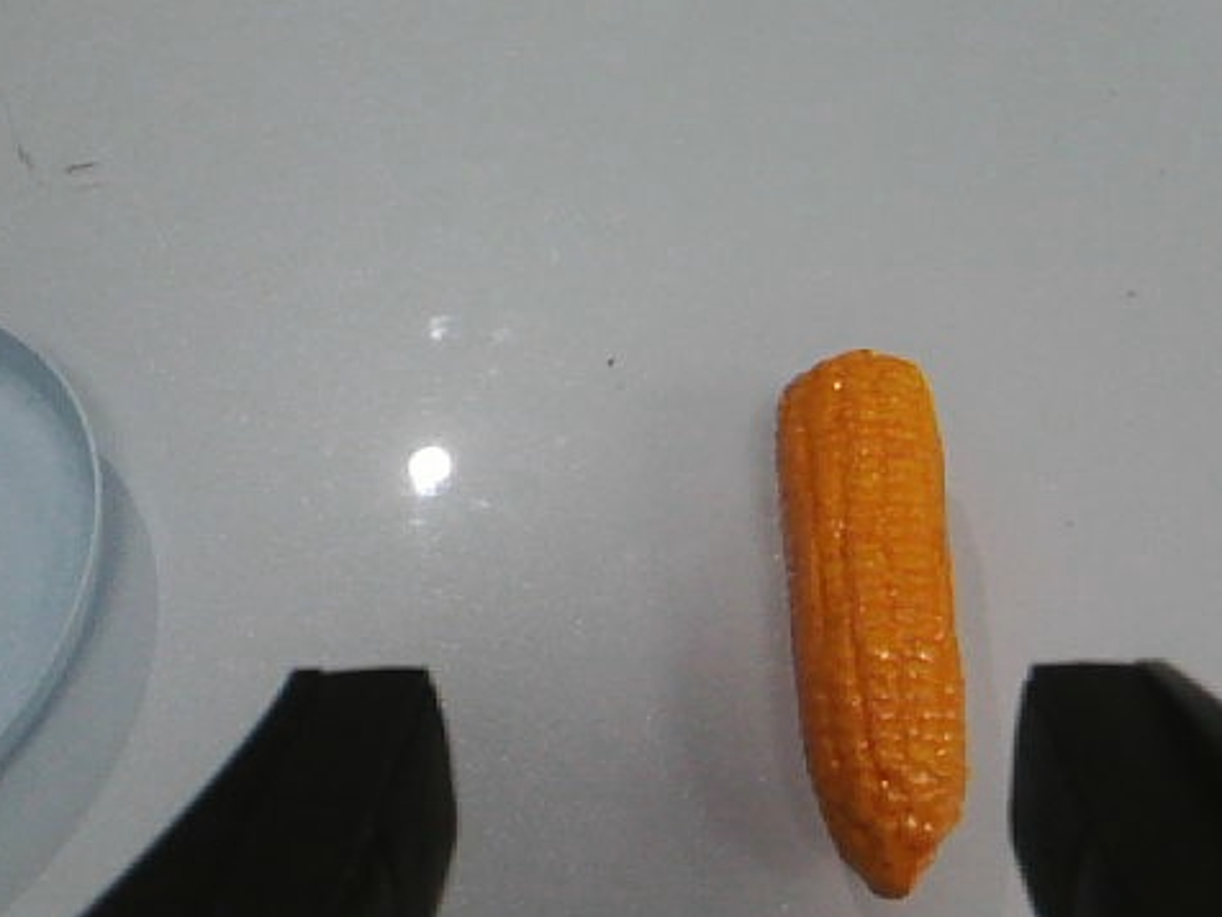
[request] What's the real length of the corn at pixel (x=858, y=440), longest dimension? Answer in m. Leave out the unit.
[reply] 0.133
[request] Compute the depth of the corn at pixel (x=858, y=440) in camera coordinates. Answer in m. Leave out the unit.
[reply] 0.318
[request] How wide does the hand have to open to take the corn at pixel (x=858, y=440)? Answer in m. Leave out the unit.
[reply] 0.038
